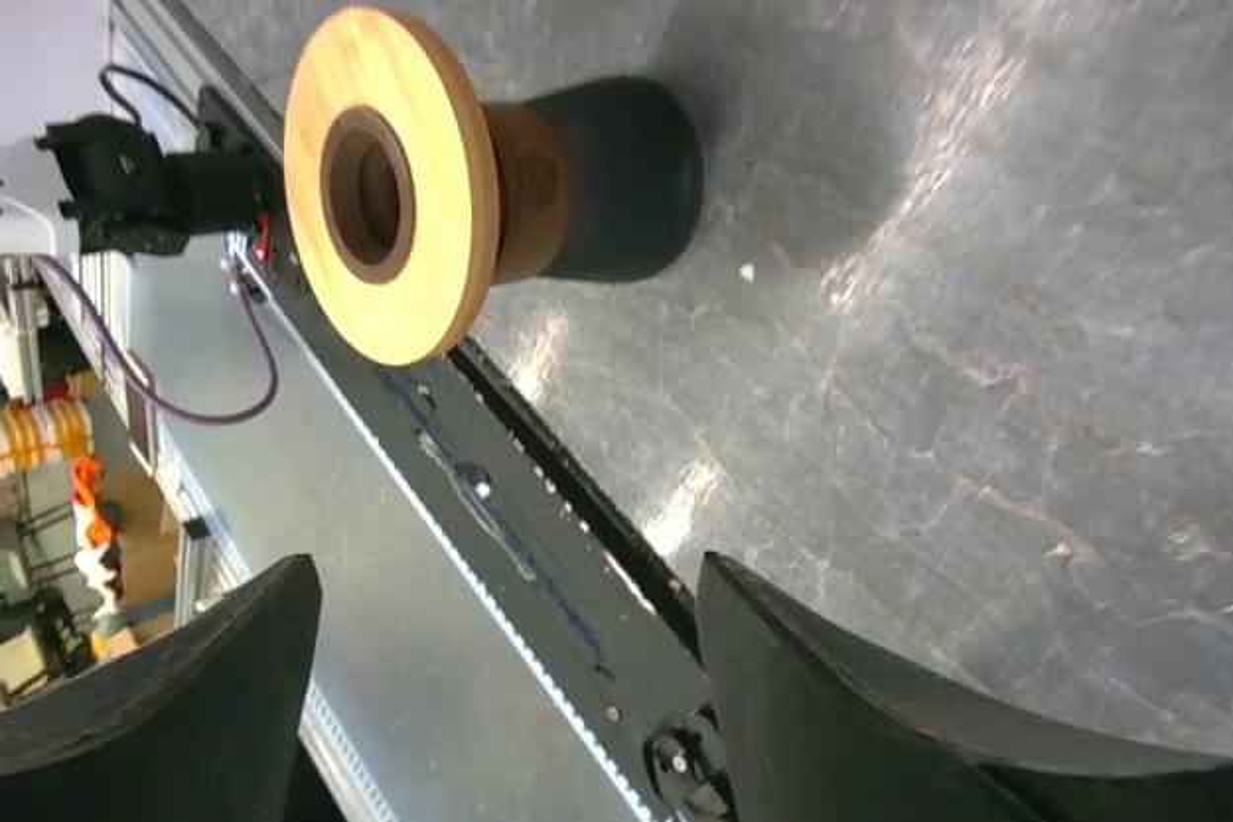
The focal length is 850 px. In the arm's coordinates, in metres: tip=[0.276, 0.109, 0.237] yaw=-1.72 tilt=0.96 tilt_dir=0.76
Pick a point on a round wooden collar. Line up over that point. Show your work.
Round wooden collar: pixel (389, 166)
Going straight down, the gripper lands at: (1001, 366)
Error right in the image ≈ -0.171 m
Error up in the image ≈ 0.066 m
Image right, in the arm's axes = (cos(yaw), sin(yaw)) = (cos(-1.72), sin(-1.72)) = (-0.149, -0.989)
Image up, in the arm's axes = (-sin(yaw), cos(yaw)) = (0.989, -0.149)
Move = error right × image right + error up × image up = -0.171 × (-0.149, -0.989) + 0.066 × (0.989, -0.149) = (0.091, 0.159) m
New position = tip + move = (0.276, 0.109) + (0.091, 0.159) = (0.367, 0.268) m
Distance to move = √(0.091² + 0.159²) = 0.183 m
Lined up already (within 0.02 m)? 0.183 ≥ 0.02, so no
